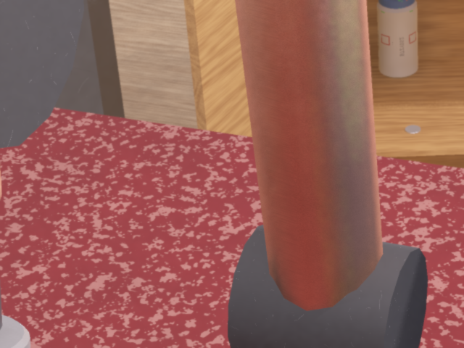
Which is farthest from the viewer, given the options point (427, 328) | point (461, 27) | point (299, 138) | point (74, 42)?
point (461, 27)

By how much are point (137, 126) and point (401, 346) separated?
55.1cm

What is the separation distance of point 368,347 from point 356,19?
203 millimetres

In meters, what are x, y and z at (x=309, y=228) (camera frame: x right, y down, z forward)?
(0.044, 0.030, 0.822)

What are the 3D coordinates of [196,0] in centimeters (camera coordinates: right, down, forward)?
(-4.3, -21.0, 175.9)

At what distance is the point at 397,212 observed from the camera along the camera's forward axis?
1.216 metres

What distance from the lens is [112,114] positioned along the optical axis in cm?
223.6

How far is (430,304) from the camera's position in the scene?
110.7 cm

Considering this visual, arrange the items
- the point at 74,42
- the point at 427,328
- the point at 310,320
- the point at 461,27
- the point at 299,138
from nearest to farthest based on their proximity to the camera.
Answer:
the point at 74,42
the point at 299,138
the point at 310,320
the point at 427,328
the point at 461,27

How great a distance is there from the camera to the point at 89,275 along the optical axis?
3.855 ft

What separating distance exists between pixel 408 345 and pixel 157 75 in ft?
7.631

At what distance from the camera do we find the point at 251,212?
4.053 ft

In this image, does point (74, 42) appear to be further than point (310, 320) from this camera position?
No

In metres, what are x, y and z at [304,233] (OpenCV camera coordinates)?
(0.041, 0.034, 0.826)

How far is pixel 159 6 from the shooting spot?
3485mm

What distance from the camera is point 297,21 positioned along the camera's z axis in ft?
2.436

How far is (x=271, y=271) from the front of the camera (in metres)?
0.869

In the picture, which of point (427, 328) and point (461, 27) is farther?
point (461, 27)

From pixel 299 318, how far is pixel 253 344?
0.125 feet

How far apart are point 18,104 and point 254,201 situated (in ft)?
2.579

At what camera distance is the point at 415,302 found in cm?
89.7

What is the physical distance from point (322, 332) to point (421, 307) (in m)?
0.087

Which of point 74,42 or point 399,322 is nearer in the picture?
point 74,42
